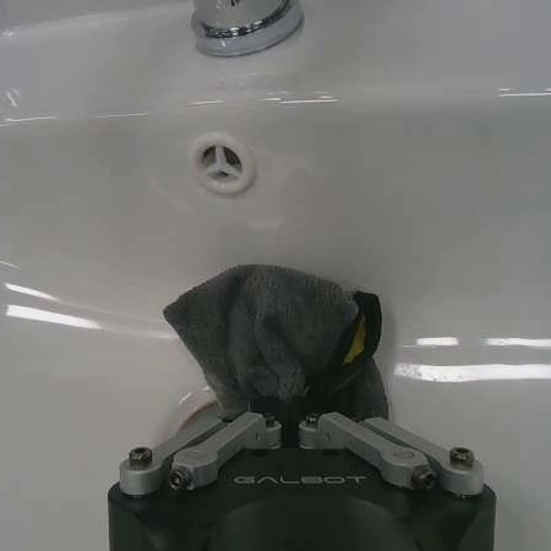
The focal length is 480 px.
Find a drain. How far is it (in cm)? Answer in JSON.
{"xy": [223, 164], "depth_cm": 20.0}
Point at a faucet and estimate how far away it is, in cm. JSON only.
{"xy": [232, 27], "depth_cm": 20.1}
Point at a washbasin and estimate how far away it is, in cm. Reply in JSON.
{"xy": [443, 158], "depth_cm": 17.2}
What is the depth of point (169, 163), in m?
0.208
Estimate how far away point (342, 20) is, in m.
0.202
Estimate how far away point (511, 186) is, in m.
0.169
